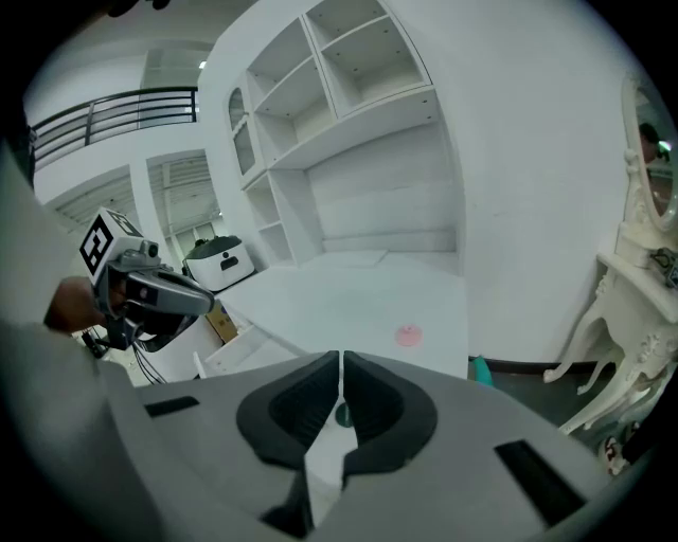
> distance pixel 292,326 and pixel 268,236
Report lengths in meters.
The estimated distance from pixel 268,236 to pixel 292,326 is 0.721 meters.
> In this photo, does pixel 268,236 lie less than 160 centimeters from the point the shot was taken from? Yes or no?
Yes.
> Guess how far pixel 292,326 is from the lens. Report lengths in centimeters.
The distance from the camera to pixel 292,326 is 37.6 centimeters.
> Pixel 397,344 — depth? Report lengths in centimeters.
The estimated depth of pixel 397,344 from the camera is 26.2 centimeters.
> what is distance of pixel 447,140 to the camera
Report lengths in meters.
The range from the camera to pixel 447,140 is 0.345 meters.
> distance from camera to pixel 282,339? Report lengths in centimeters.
The range from the camera to pixel 282,339 is 34.6 centimeters.
